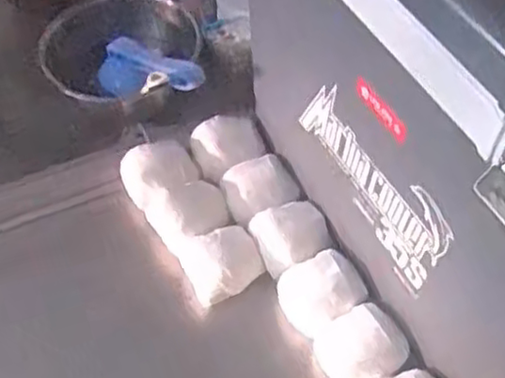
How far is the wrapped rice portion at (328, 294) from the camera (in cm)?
70.0
